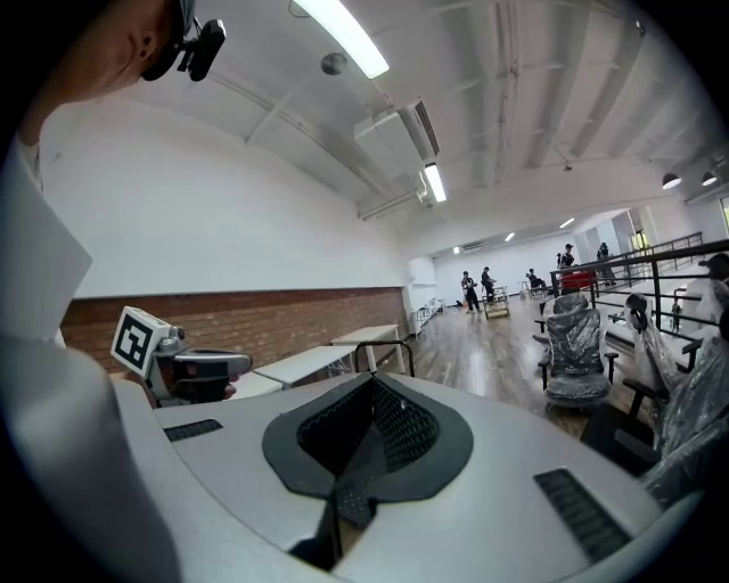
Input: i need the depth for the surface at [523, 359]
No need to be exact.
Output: Roughly 172 cm
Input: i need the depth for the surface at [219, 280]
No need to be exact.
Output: Roughly 101 cm
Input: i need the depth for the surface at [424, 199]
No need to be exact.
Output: Roughly 309 cm
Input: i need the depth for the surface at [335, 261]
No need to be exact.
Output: Roughly 222 cm
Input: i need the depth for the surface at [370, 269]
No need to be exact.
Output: Roughly 298 cm
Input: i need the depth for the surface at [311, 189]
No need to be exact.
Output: Roughly 202 cm
